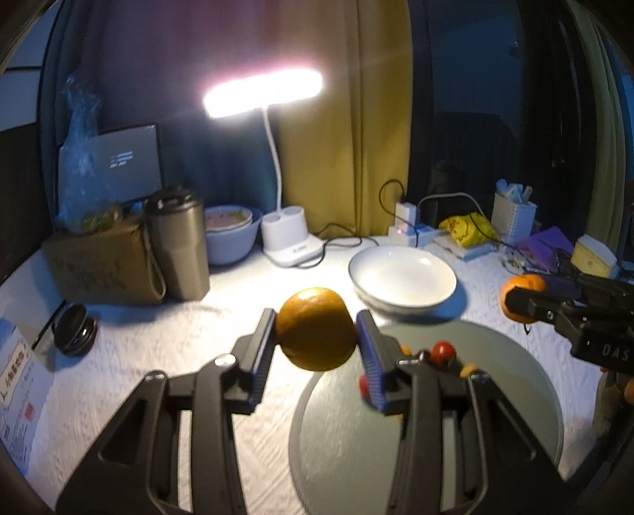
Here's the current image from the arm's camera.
the point at (451,87) depth beyond the point at (283,51) (mm):
128
camera depth of the point at (463,226) (mm):
436
line length the point at (463,226) to the point at (451,87) (mm):
375
the point at (460,310) or the point at (247,406) in front:
point at (247,406)
the point at (460,310) to the point at (484,174) dist (mm):
522
